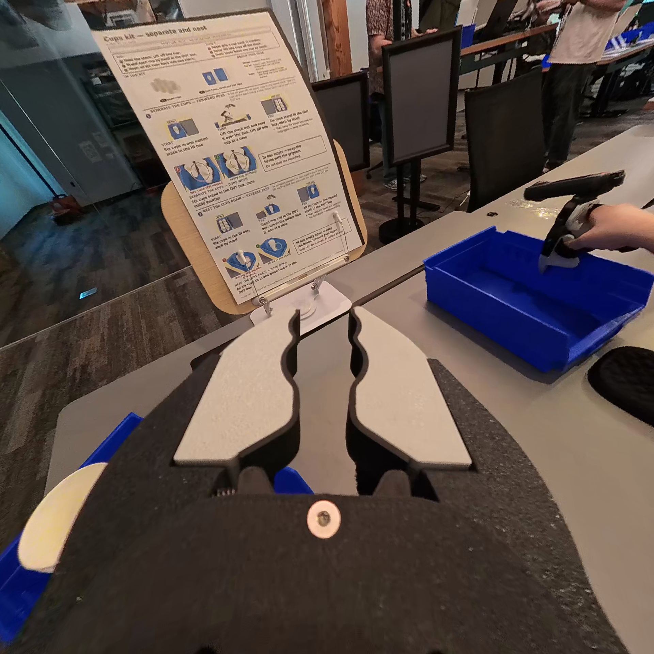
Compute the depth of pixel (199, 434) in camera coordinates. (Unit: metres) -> 0.068
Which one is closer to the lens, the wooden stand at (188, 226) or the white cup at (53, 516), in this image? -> white cup
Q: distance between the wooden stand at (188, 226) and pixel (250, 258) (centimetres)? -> 10.6
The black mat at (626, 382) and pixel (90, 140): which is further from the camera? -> pixel (90, 140)
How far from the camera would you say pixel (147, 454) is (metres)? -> 0.063
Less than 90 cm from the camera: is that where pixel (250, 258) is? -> Yep
